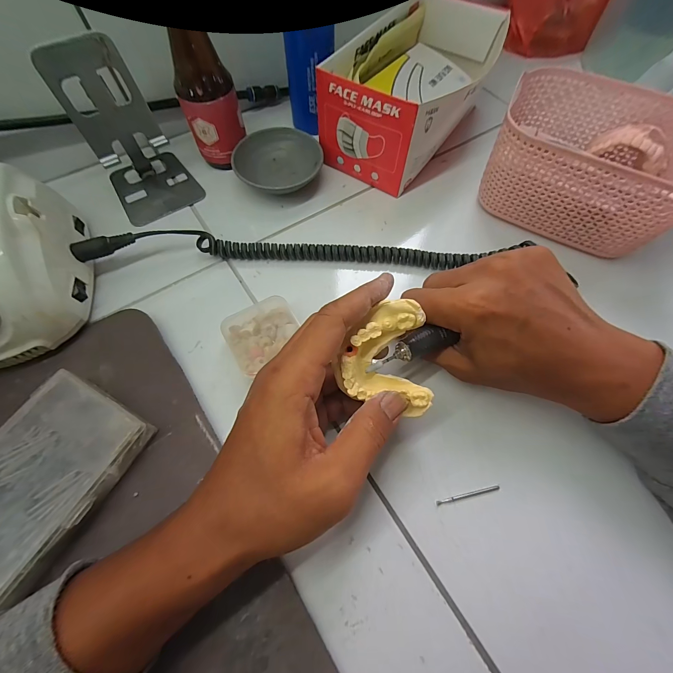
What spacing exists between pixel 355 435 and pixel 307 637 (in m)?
0.124

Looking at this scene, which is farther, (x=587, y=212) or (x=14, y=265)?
(x=587, y=212)

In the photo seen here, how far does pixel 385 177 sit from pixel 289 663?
0.378 m

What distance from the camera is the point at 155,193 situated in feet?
1.066

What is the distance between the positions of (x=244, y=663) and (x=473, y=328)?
23.1cm

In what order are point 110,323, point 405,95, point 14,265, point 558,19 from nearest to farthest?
1. point 14,265
2. point 110,323
3. point 405,95
4. point 558,19

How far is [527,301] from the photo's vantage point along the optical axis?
18.7 centimetres

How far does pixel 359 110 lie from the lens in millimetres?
276

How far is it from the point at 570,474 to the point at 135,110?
17.87 inches

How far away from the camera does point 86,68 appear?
0.245 m

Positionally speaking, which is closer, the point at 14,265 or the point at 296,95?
the point at 14,265

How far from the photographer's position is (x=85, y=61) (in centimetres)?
24.3

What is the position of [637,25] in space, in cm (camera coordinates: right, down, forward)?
(40.4, -41.7, 41.8)

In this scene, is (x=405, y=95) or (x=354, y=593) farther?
(x=405, y=95)

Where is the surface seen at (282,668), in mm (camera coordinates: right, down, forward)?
(-30, 184, 173)

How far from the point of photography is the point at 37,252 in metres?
0.224

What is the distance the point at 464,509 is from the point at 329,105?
0.351 metres

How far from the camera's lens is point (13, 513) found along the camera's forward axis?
0.608 ft

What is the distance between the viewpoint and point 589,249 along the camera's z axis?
28.8 centimetres

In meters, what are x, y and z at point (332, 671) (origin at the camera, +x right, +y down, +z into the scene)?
(-0.002, 0.187, 0.174)

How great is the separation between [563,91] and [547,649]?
1.430 feet

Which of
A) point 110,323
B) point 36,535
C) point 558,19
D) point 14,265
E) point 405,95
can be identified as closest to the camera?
point 36,535

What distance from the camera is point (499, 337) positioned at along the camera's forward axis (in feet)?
0.618
